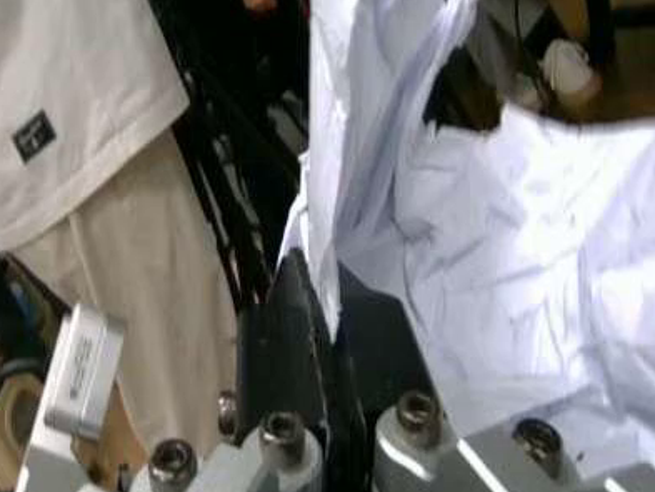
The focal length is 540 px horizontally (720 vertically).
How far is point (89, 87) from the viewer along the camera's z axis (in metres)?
0.597

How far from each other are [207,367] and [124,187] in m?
0.225

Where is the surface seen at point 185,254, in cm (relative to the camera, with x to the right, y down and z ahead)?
(-19.1, 0.8, 70.3)

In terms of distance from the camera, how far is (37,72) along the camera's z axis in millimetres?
582

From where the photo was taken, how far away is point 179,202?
27.29 inches

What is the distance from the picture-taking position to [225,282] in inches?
29.99

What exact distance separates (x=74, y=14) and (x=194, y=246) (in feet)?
0.844

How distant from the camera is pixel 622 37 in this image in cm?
218.1

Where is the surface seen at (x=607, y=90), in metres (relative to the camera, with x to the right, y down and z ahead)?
(0.933, -0.389, 1.981)

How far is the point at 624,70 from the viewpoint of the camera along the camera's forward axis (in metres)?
2.022

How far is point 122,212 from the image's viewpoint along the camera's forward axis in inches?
25.57

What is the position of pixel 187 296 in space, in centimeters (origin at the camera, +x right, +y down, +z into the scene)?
(-19.1, 5.0, 71.1)

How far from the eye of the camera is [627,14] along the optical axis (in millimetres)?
2149

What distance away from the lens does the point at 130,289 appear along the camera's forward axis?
67.6 centimetres
